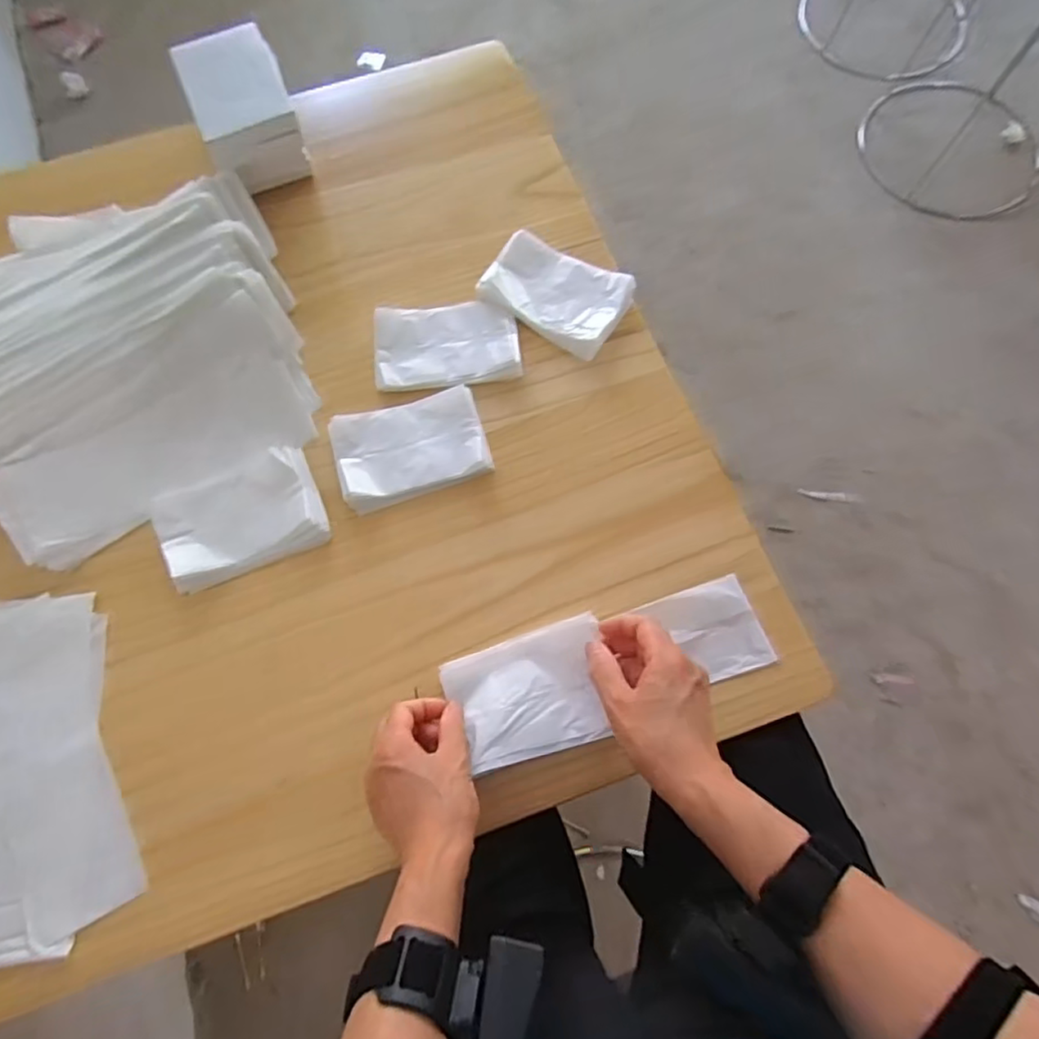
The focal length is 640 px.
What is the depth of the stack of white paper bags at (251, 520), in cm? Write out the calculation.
Opposite edges: (159, 549), (317, 488)
Real size ≈ 14.3 cm
Apparent size = √((317 - 159)² + (549 - 488)²) = 169 px
Depth = focal length · real size / apparent size = 640 · 14.3 / 169 = 54.2 cm
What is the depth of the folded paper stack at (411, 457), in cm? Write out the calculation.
Opposite edges: (336, 468), (484, 431)
Real size ≈ 13.4 cm
Apparent size = √((484 - 336)² + (468 - 431)²) = 153 px
Depth = focal length · real size / apparent size = 640 · 13.4 / 153 = 56.1 cm
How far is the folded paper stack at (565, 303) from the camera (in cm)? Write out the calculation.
Opposite edges: (500, 252), (618, 325)
Real size ≈ 13.0 cm
Apparent size = √((618 - 500)² + (325 - 252)²) = 139 px
Depth = focal length · real size / apparent size = 640 · 13.0 / 139 = 59.9 cm
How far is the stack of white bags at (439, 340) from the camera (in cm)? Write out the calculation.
Opposite edges: (374, 351), (519, 340)
Real size ≈ 13.4 cm
Apparent size = √((519 - 374)² + (351 - 340)²) = 145 px
Depth = focal length · real size / apparent size = 640 · 13.4 / 145 = 59.1 cm
